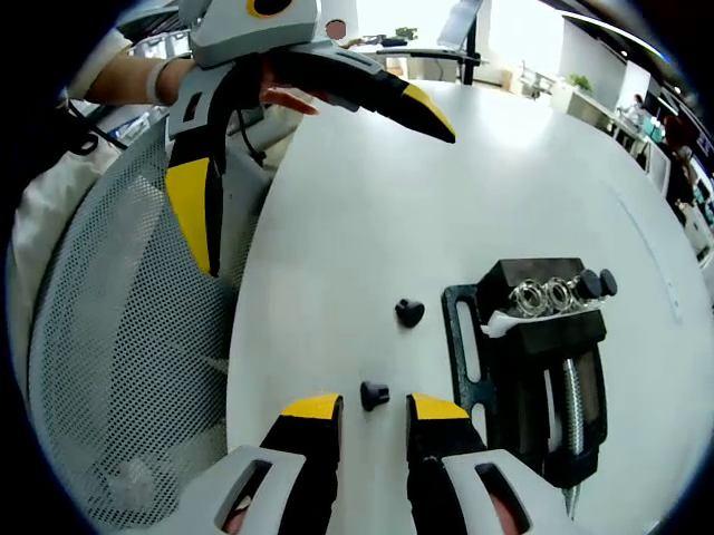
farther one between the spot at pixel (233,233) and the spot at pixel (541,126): The spot at pixel (541,126)
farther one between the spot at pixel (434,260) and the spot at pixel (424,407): The spot at pixel (434,260)
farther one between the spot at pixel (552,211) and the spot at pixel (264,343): The spot at pixel (552,211)
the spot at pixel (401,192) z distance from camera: 21.9 cm
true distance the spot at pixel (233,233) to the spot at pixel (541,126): 61.6 cm
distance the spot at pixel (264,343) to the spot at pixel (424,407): 12.1 cm
